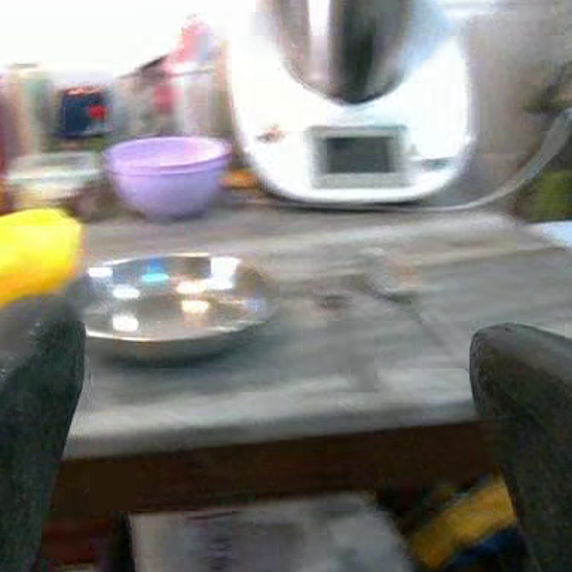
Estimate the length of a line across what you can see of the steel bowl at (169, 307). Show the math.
Physical span ~ 14.2 cm
Opposite edges: (85, 307), (274, 307)
Span in pixels = 274 - 85 = 189 px
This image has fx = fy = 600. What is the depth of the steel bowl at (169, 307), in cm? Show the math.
Depth = focal length * physical span / span in pixels = 600 * 14.2 / 189 = 45.1 cm
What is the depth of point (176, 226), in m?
0.71
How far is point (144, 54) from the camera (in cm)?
94.1
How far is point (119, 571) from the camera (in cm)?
101.4
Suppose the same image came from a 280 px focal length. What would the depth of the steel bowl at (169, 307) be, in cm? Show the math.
Depth = focal length * physical span / span in pixels = 280 * 14.2 / 189 = 21.0 cm
